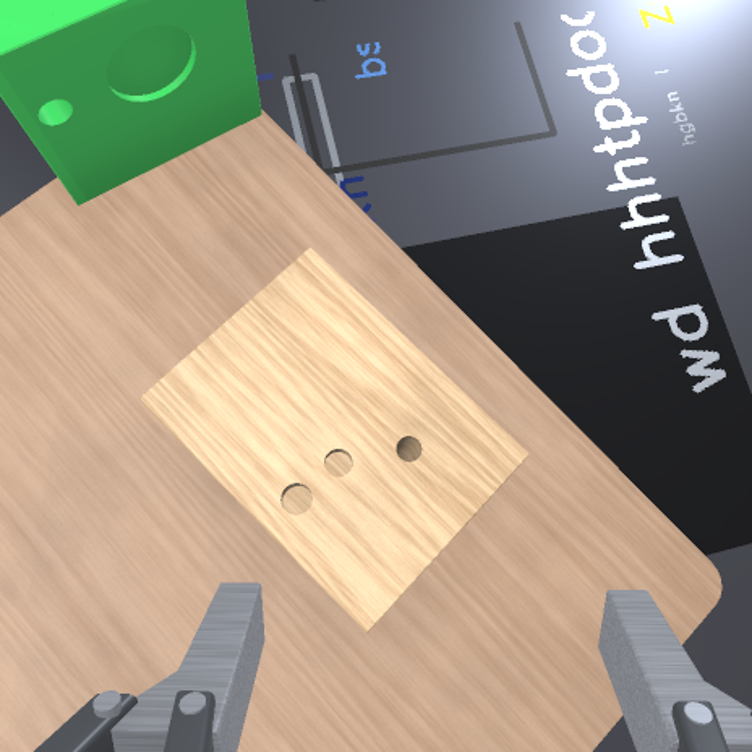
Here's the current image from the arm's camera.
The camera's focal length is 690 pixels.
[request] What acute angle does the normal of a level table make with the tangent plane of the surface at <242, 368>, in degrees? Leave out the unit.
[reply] 90
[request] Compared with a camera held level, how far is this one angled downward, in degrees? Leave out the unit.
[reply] 75
